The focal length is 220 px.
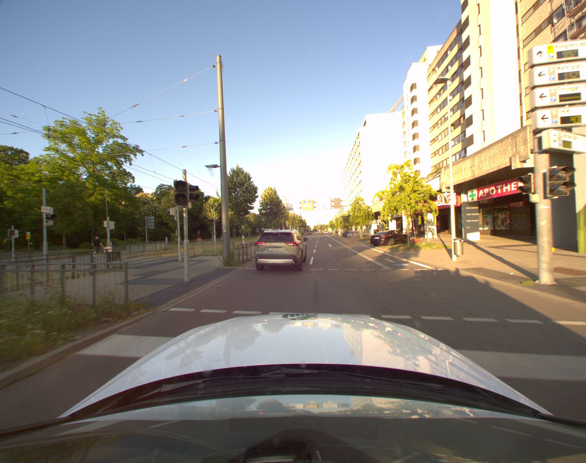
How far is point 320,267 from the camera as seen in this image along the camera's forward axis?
32.4ft

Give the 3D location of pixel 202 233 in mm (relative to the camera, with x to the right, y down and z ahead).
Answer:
(-25190, 948, 58079)

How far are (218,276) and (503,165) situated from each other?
57.1 ft

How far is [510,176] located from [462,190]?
10.7 ft

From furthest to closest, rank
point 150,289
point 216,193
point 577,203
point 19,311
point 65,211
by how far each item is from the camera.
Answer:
point 216,193 → point 65,211 → point 577,203 → point 150,289 → point 19,311

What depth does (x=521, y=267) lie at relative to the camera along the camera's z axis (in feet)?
27.1

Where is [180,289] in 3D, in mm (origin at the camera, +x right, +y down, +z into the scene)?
(-3295, 1662, 6199)

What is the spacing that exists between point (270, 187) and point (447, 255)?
20.7m

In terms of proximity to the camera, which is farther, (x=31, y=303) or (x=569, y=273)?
(x=569, y=273)

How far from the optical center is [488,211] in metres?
25.8

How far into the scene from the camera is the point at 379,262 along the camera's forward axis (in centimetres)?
1122

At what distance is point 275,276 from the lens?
7.93 meters

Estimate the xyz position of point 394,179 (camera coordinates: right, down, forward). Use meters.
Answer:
(7.91, -4.08, 17.79)

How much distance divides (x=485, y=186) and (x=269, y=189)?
2207cm

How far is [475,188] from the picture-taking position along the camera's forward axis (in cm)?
1933

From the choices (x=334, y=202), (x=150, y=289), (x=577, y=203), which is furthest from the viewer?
(x=334, y=202)

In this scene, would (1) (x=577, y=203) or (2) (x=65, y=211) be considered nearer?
(1) (x=577, y=203)

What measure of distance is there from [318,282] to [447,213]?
108 feet

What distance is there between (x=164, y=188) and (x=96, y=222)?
13.8 metres

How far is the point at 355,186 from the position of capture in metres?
75.0

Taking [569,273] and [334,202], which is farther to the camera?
[334,202]

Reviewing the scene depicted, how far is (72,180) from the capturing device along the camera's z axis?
2993 cm

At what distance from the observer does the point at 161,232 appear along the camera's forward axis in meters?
43.7
